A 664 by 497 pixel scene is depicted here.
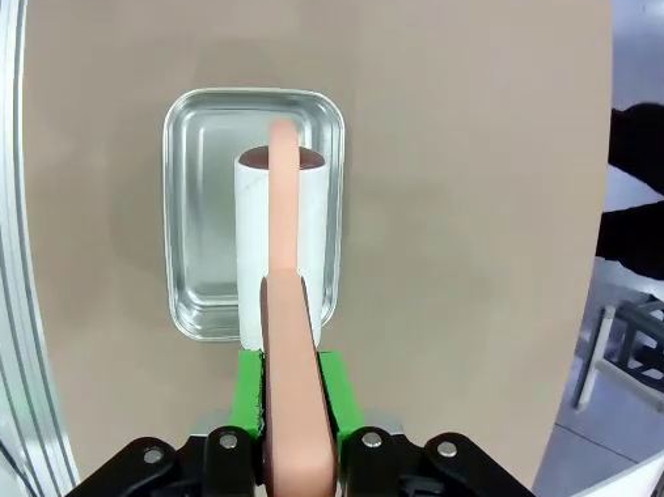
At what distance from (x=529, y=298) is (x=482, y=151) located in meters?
0.181

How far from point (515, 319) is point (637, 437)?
6.701 ft

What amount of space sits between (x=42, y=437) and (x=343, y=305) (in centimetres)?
45.0

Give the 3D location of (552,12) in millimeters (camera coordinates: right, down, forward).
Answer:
(236, -250, 424)

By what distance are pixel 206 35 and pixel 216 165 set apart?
0.346 ft

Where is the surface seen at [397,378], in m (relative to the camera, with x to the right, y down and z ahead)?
(0.068, 0.133, 0.472)

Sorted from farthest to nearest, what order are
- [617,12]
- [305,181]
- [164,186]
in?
[617,12]
[164,186]
[305,181]

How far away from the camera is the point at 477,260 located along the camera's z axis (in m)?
0.466

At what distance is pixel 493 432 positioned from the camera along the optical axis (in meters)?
0.542

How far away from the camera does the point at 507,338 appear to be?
50.8 cm

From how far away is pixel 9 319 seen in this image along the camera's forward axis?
473mm

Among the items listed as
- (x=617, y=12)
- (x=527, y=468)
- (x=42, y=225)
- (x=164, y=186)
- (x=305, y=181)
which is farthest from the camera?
(x=617, y=12)

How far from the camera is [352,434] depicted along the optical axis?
113 mm

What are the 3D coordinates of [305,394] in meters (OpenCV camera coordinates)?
(-0.007, 0.041, 0.129)

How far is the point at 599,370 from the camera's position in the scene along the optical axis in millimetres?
1598

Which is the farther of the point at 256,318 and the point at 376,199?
the point at 376,199

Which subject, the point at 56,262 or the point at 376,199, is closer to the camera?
the point at 56,262

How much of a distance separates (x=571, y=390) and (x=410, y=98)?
1.628 metres

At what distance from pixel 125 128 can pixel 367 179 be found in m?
0.206

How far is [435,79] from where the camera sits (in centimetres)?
40.5

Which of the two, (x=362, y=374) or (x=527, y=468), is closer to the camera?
(x=362, y=374)

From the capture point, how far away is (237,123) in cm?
36.4

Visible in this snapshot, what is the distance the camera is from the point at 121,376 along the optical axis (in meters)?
0.384
